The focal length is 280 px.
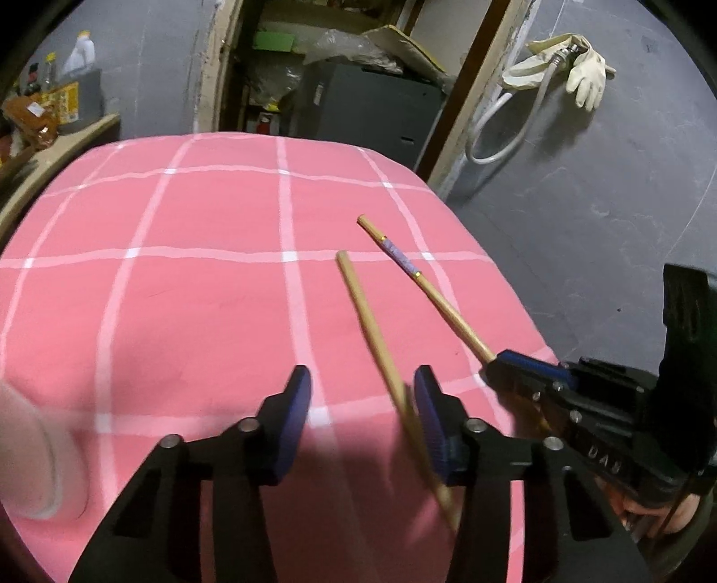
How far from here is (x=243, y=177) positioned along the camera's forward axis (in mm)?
204

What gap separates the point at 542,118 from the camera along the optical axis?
0.517 m

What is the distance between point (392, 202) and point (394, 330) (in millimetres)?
142

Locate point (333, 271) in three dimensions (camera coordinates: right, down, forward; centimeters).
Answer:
(-1.7, -2.0, 17.5)

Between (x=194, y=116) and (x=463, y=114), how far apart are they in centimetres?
73.6

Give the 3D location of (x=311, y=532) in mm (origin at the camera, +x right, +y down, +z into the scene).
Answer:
(-20, 93, 82)

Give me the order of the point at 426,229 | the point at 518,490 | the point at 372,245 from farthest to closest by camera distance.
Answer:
the point at 426,229 > the point at 372,245 > the point at 518,490

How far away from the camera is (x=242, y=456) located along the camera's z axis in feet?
0.212

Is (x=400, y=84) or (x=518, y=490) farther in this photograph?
(x=400, y=84)

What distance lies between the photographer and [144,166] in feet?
0.578

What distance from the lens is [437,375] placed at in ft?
0.495

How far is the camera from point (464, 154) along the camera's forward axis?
2.353 feet

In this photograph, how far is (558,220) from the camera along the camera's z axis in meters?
0.554

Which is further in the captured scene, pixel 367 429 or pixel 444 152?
pixel 444 152

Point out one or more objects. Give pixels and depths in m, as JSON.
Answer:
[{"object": "plain chopstick", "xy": [368, 323], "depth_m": 0.154}, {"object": "pink checked tablecloth", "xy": [201, 287], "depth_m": 0.135}]

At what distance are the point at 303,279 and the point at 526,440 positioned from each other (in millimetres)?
142

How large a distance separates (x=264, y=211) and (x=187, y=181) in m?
0.079

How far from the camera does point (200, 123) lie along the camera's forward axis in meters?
0.461
